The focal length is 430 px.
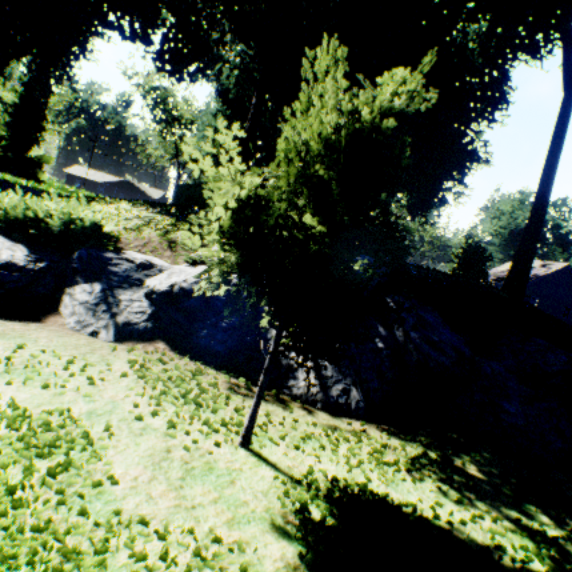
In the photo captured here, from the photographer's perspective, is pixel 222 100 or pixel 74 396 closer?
pixel 74 396

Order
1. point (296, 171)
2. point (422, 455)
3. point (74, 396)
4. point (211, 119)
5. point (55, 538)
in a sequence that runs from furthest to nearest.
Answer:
point (211, 119)
point (422, 455)
point (74, 396)
point (296, 171)
point (55, 538)

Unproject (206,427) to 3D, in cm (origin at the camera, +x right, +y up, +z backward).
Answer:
(-108, -192, -589)

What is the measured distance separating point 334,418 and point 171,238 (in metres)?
6.54

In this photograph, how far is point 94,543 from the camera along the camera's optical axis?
3.44m

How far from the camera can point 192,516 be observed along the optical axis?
4.09 m

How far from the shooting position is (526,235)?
15.1 m

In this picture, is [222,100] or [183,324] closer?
[183,324]

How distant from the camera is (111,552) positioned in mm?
3439

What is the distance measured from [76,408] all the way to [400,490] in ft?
14.2

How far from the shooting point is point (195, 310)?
8.77 metres

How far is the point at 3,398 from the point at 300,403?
4525 millimetres

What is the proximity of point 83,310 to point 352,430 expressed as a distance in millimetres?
5531

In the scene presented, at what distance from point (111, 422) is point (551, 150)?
16.8m

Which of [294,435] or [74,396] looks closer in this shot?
[74,396]

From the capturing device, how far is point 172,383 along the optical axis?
277 inches

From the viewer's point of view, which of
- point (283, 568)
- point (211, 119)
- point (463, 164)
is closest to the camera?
point (283, 568)

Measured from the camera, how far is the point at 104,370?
6.81 meters

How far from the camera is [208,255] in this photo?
5.01 meters

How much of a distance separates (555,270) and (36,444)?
62139 mm

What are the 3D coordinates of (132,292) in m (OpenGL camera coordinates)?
(-3.19, -0.13, -9.06)

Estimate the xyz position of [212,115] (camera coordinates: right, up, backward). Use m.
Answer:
(-6.14, 14.50, -36.22)

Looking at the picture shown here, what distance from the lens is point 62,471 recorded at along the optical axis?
164 inches
